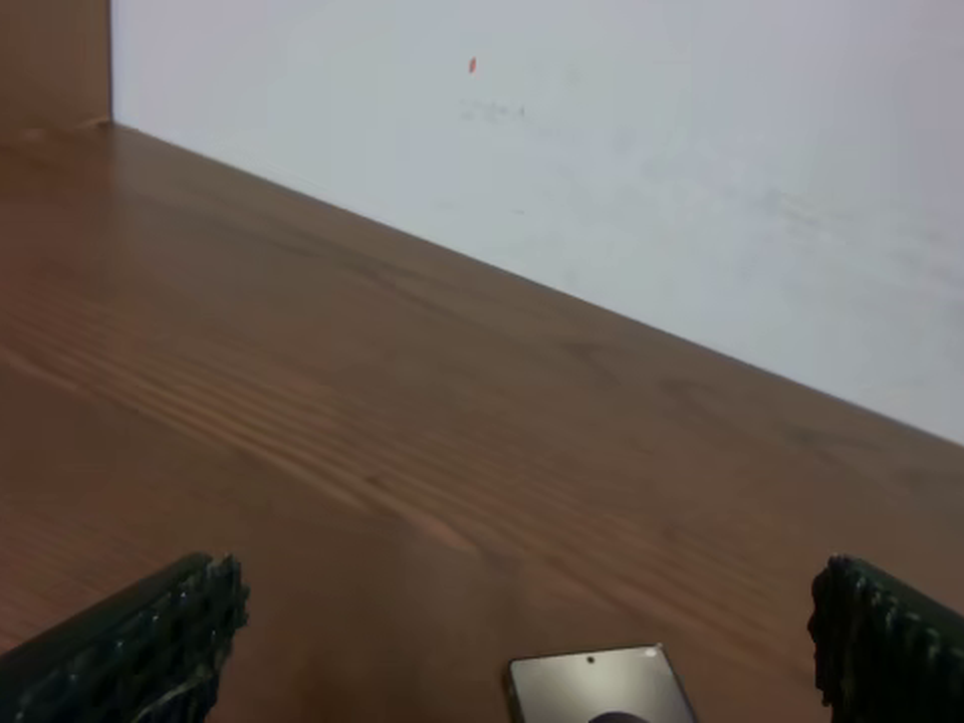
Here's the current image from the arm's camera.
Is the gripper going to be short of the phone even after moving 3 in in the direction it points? yes
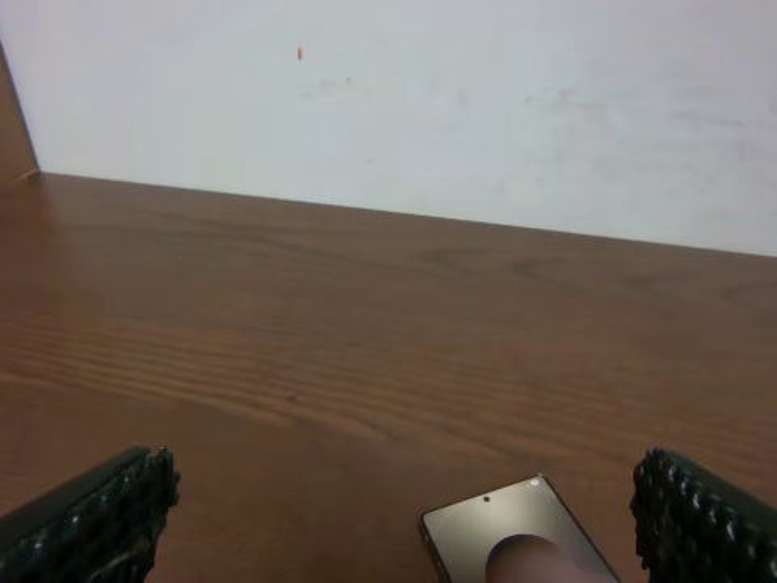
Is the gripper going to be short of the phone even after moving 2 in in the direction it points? yes
